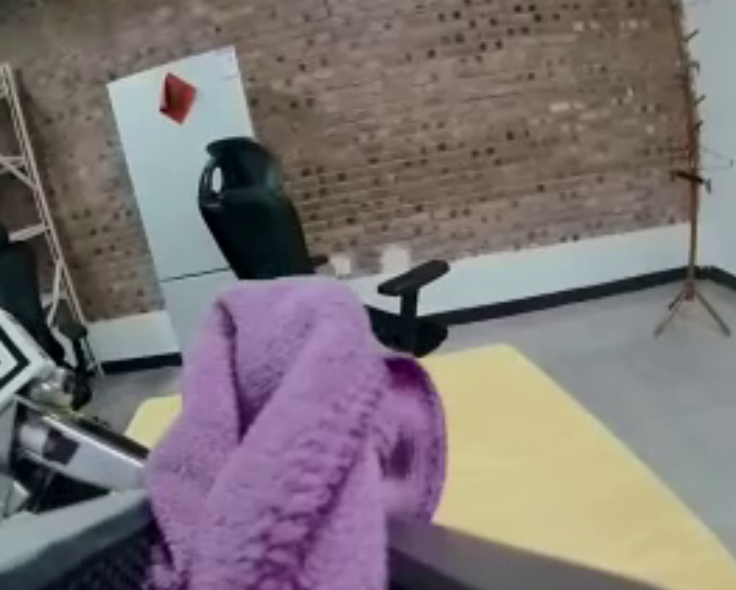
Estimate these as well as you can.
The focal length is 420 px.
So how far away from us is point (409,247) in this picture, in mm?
2226 mm

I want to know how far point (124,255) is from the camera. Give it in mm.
1996 mm

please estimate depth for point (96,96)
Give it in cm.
170.9 cm

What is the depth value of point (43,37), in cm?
155.0 cm

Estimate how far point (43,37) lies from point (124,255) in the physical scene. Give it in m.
1.279 m

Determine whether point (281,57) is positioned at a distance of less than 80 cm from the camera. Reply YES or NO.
NO

